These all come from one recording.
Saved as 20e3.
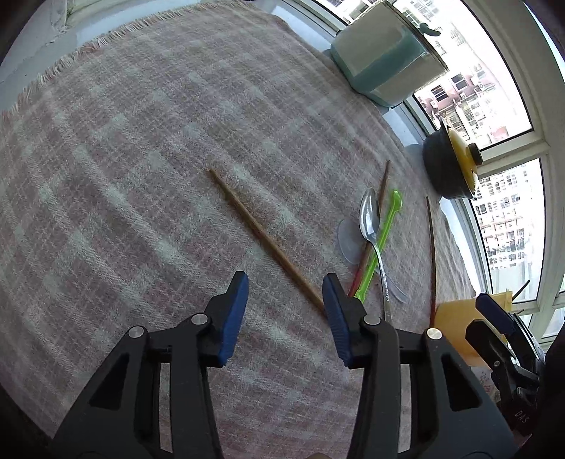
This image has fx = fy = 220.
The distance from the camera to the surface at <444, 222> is 353 mm.
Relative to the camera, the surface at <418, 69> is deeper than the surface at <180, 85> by 62 mm.
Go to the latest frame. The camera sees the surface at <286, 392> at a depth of 137 mm.
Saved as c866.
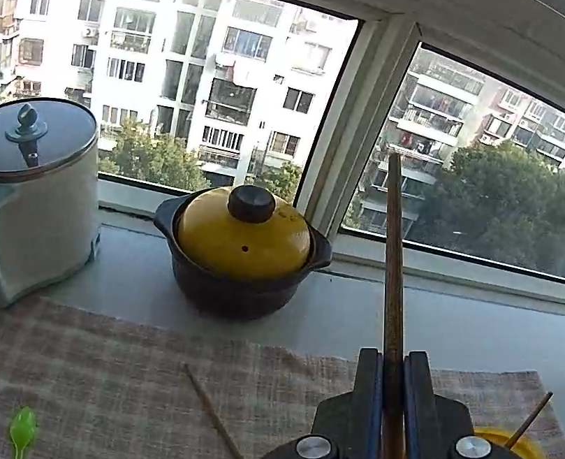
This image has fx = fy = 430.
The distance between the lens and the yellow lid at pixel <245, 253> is 421 mm.
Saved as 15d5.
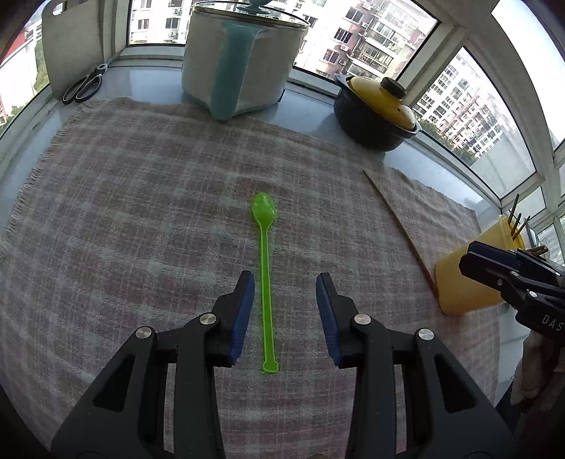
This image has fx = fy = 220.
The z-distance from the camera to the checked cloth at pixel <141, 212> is 175 mm.
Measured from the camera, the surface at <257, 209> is 213 mm away.
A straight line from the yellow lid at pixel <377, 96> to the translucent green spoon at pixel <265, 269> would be 313 mm long.
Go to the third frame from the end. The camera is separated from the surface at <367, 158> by 245 mm.
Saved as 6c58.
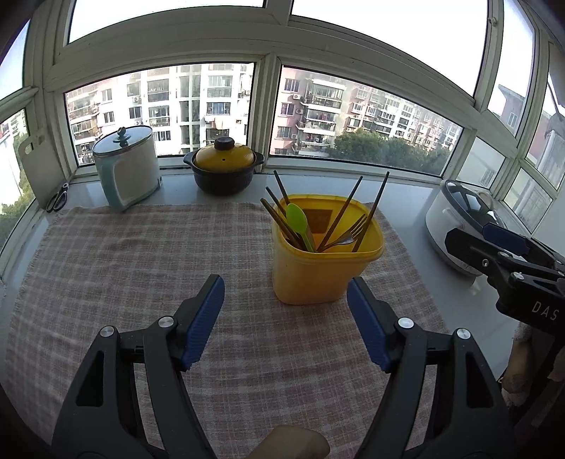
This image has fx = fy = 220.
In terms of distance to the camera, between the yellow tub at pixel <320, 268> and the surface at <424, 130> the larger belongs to the surface at <424, 130>.
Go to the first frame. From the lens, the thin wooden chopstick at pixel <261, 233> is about 154 mm away.
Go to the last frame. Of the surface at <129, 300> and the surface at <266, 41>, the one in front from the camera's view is the surface at <129, 300>.
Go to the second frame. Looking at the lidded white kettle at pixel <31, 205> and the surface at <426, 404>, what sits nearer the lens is the surface at <426, 404>.
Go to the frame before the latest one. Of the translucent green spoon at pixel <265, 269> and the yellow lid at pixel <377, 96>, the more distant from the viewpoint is the yellow lid.
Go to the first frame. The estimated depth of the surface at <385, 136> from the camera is 286 mm.
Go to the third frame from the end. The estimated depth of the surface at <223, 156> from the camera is 556 mm.
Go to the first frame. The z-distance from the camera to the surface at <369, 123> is 271 mm.
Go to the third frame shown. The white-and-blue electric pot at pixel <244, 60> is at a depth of 173 mm.
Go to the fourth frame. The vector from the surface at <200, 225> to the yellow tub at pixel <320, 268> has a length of 283 mm.
